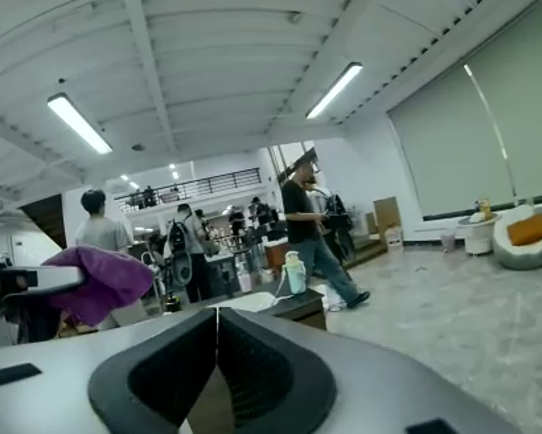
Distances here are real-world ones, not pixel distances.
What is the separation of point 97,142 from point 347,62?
3.273m

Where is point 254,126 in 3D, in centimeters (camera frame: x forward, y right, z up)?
(353.8, -25.3, 168.1)

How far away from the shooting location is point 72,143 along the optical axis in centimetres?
179.4

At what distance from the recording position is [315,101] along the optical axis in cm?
300.8

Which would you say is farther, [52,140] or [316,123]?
[316,123]

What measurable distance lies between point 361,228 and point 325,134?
2254mm

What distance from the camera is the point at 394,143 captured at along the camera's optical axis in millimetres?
3648

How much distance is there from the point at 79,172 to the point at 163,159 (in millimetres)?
1633

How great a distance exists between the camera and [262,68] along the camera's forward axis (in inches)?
81.08

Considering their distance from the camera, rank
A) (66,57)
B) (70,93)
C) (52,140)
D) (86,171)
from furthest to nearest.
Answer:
(86,171)
(52,140)
(70,93)
(66,57)

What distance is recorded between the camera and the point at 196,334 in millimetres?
83

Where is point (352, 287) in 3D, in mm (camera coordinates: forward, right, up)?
(2184, 915, -767)

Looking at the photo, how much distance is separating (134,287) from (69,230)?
4238 millimetres

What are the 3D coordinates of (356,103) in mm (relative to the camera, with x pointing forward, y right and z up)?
(3747, 1809, 2213)

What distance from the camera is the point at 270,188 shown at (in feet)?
14.325

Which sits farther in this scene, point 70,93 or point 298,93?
point 298,93

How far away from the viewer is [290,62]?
2103 millimetres

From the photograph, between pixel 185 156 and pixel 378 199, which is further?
pixel 378 199

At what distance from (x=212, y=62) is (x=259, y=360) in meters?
2.385

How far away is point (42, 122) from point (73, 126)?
2.117 ft

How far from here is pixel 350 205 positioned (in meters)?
4.817

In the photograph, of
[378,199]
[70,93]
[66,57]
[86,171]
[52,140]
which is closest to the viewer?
[66,57]

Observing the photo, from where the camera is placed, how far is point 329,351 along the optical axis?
0.233 ft
